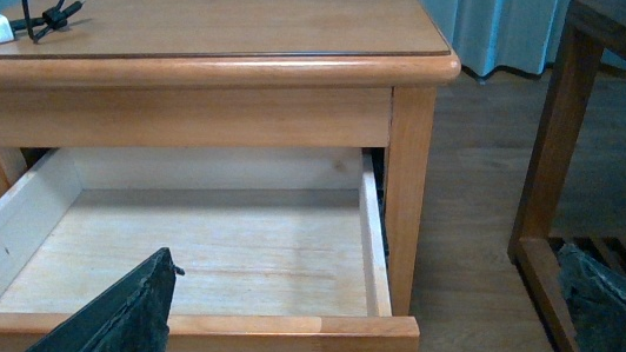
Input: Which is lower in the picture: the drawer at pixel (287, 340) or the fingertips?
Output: The drawer at pixel (287, 340) is lower in the picture.
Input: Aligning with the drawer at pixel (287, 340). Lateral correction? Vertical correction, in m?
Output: The end effector points straight at the drawer after shifting 0.026 m to the left and 0.147 m down.
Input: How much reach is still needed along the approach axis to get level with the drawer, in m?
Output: The along-axis distance from the fingertips to the drawer works out to 0.096 m.
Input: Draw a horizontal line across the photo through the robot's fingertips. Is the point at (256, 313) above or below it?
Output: The point at (256, 313) appears below the robot's fingertips in the photo.
